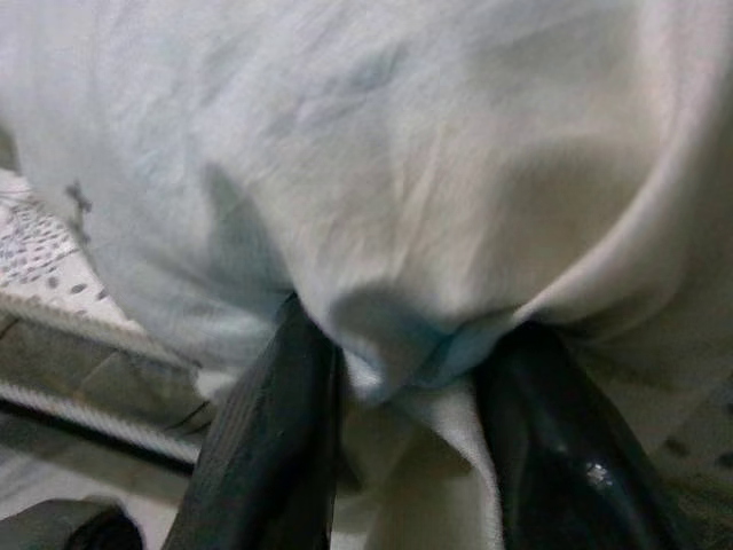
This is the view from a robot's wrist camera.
I want to know how far the surface at column 195, row 95 is from the camera. (in centimeters) Leave out the unit. 7.9
I want to know how far the surface at column 251, row 56 is from the camera. (in centimeters) Leave out the unit. 7.2
I want to know how far the surface at column 591, row 240 is from the camera. (in centimeters) Leave out the unit. 6.3
I want to know how far the surface at column 251, row 183 is from the camera. (in centimeters) Leave out the unit. 6.8
I want to know how far the surface at column 360, row 187 is from the camera. (in centimeters) Leave out the unit. 6.3
I want to know how far the surface at column 297, row 158 is from the camera. (in centimeters) Leave out the unit. 6.6
Tell me the distance from the camera to the surface at column 304, row 198. (in centimeters) Leave out the unit. 6.5
